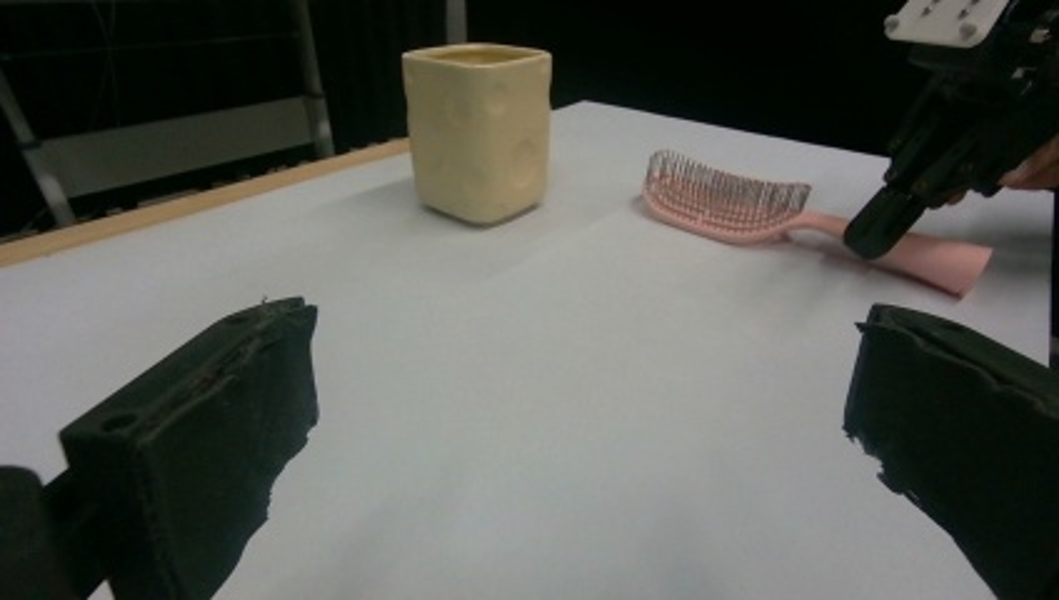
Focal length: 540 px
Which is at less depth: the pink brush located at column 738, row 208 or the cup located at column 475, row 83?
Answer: The cup
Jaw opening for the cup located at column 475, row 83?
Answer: Roughly 0.097 meters
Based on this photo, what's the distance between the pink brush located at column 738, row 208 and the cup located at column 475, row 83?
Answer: Roughly 0.200 meters
